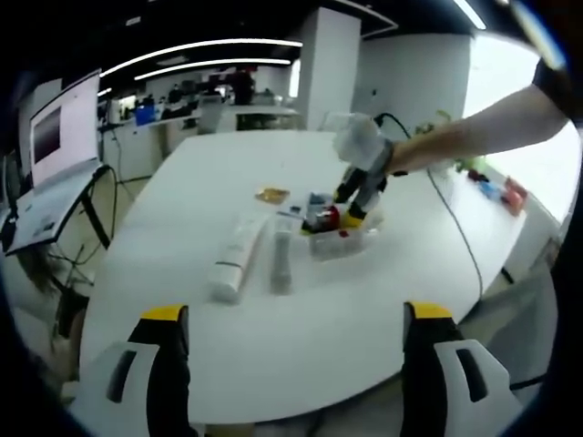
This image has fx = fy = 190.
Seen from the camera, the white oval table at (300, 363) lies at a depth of 173mm.
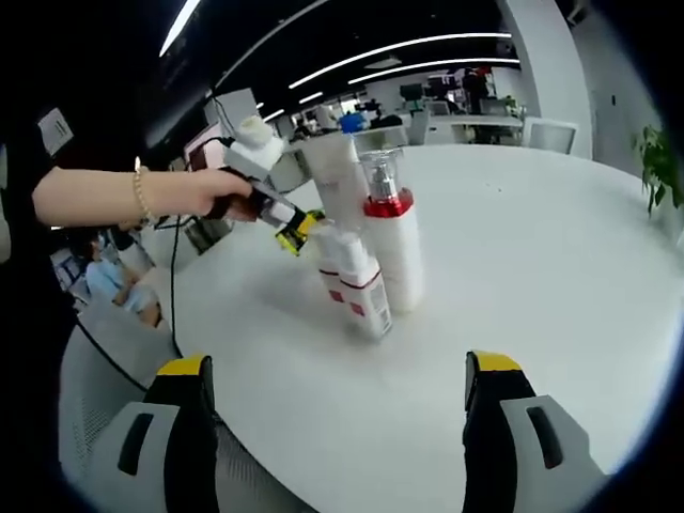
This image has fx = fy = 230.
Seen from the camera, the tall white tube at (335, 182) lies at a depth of 208mm.
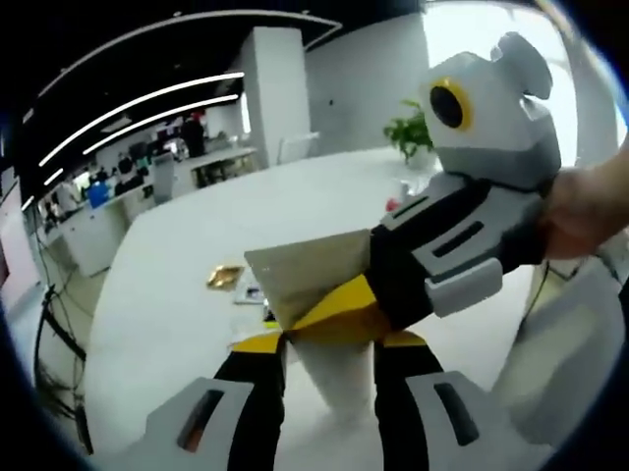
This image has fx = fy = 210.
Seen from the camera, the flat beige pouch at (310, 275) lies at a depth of 95mm.
